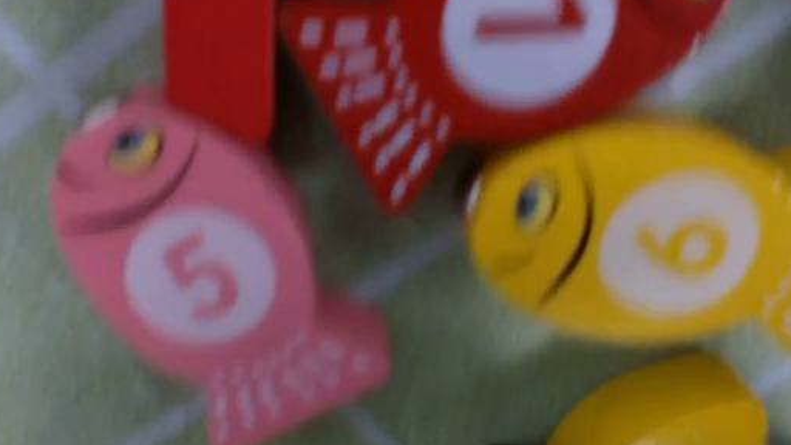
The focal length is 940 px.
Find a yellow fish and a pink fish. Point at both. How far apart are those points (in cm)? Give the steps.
Yellow fish: at (631, 230), depth: about 9.1 cm
Pink fish: at (181, 226), depth: about 9.1 cm
Offset in the image plane: about 4.3 cm
Depth offset = 9.1 - 9.1 = 0.0 cm
Distance = sqrt(offset in the image plane^2 + depth offset^2) = sqrt(4.3^2 + 0.0^2) = 4.3 cm
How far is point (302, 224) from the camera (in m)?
0.095
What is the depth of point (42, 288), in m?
0.108
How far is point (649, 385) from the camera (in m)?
0.108
